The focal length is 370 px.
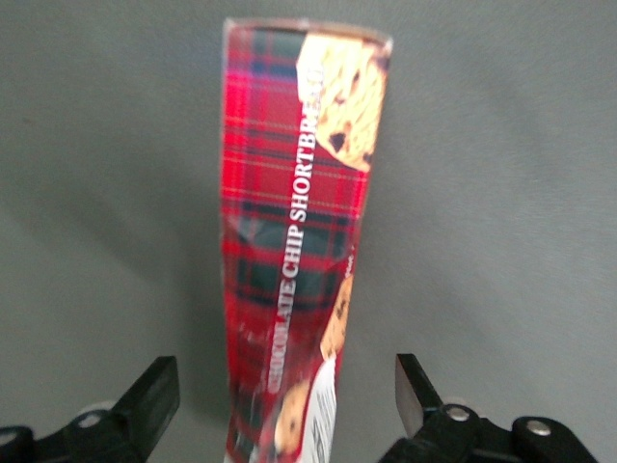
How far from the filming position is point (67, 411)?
0.258 m

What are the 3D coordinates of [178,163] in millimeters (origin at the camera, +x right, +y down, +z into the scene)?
(-69, -38, 196)

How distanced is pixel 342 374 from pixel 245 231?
147 millimetres

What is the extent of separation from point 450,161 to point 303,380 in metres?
0.126

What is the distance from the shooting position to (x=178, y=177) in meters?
0.198

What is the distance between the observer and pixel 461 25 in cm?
16.7

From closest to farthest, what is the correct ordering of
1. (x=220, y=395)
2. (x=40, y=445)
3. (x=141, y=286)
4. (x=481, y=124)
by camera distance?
(x=40, y=445) < (x=481, y=124) < (x=141, y=286) < (x=220, y=395)

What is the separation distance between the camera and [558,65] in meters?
0.170

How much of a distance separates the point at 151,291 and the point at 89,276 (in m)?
0.039

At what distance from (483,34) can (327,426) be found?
7.46 inches

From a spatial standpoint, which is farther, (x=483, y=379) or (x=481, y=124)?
(x=483, y=379)

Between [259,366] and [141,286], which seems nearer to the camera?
[259,366]

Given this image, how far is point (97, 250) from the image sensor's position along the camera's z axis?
0.709 feet

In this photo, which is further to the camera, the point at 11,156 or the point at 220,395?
the point at 220,395

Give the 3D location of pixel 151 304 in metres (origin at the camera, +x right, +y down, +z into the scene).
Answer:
(-0.097, 0.041, 0.226)

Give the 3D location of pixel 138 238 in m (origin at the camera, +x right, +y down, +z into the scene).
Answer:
(-0.098, 0.001, 0.212)

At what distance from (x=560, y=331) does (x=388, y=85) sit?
172 millimetres

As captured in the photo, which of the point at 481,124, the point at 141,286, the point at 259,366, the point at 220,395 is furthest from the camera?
the point at 220,395

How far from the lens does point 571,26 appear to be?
165 mm

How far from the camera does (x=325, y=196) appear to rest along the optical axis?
0.122m

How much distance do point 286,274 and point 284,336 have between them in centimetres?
2.5

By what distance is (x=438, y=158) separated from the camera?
0.617ft

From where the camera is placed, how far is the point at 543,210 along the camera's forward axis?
0.194 metres
